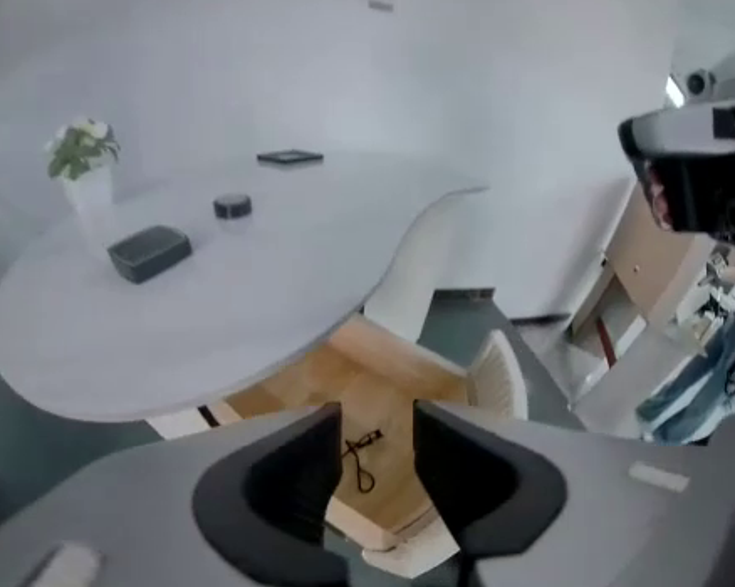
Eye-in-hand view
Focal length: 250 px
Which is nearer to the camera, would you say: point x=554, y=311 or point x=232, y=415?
Going with point x=232, y=415.

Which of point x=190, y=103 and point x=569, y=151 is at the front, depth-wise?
Going with point x=190, y=103.

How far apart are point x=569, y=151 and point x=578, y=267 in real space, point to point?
Roughly 91.9 cm.

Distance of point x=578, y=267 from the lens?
Looks like 153.0 cm.

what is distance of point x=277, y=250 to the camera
The depth is 24.9 cm.

